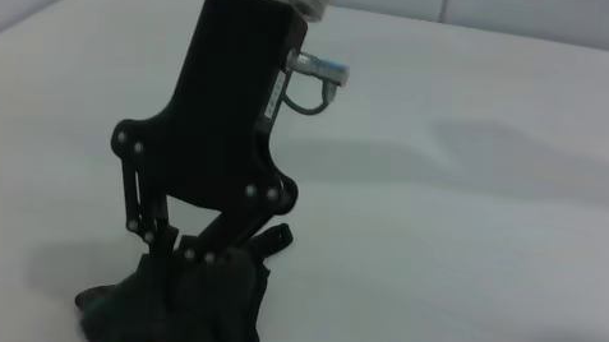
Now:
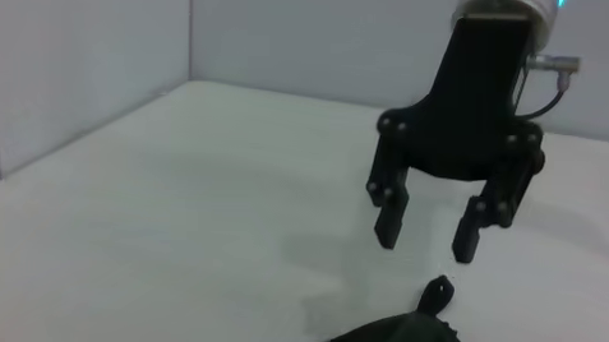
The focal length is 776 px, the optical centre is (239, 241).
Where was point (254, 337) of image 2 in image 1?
hidden
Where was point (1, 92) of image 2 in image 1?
out of view
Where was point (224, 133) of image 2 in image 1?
[146, 33]
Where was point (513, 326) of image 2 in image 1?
[438, 243]
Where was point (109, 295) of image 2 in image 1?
[19, 220]
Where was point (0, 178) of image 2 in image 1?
out of view
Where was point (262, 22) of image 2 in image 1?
out of view
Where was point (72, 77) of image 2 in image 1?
out of view
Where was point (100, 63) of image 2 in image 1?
out of view
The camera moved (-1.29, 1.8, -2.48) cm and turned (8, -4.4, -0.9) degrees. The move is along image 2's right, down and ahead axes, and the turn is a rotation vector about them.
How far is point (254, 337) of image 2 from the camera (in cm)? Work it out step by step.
Match in image 1: hidden, so can't triangulate
Depth ≈ 49.0 cm
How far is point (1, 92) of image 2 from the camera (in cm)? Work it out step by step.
Match in image 1: out of view, so can't triangulate
Depth ≈ 66.2 cm
